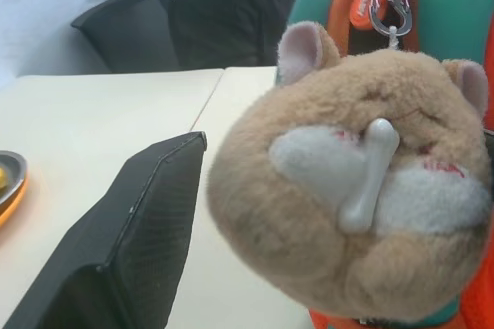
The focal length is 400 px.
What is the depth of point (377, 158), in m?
0.081
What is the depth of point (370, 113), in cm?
8.4
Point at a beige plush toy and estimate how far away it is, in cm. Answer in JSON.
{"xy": [350, 179], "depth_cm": 8.1}
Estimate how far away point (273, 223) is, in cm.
8.1
